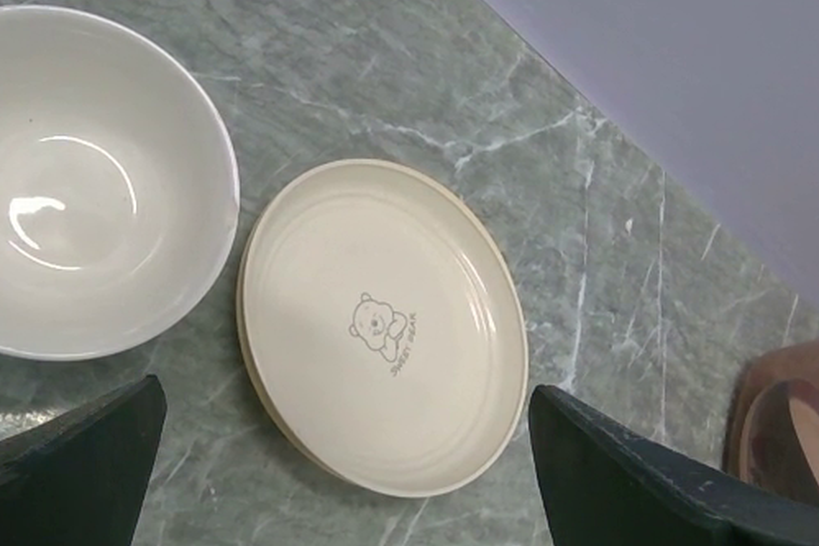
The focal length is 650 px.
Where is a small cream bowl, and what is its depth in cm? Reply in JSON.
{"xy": [43, 177], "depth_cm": 25.4}
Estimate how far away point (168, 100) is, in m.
0.235
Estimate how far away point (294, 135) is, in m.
0.401
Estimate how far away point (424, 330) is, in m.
0.403
